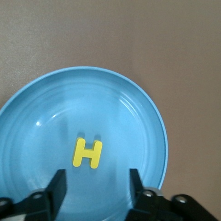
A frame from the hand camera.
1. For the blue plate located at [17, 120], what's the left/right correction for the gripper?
8cm to the left
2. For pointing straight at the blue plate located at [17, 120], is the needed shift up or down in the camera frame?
Up
